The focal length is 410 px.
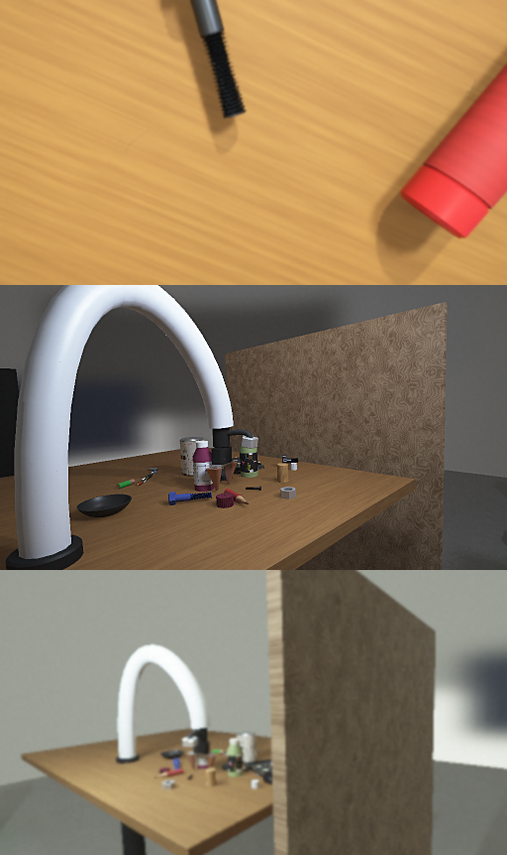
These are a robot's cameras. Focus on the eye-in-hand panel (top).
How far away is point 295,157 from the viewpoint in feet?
0.353

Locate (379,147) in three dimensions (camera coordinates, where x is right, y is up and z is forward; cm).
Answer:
(3.2, -0.1, 11.0)

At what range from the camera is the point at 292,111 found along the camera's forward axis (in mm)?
106

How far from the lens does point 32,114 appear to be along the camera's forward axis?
98 millimetres

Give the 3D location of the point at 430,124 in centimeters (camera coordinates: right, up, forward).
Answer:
(4.5, 0.5, 11.0)

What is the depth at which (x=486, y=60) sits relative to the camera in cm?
10.9

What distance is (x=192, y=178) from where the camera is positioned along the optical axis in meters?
0.105

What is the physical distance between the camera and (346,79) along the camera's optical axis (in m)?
0.106

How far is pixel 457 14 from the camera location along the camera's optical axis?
0.348ft

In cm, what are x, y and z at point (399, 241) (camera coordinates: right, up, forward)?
(3.9, -2.7, 11.5)

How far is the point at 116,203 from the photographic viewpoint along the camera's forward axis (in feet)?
0.342

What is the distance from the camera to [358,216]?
113 millimetres
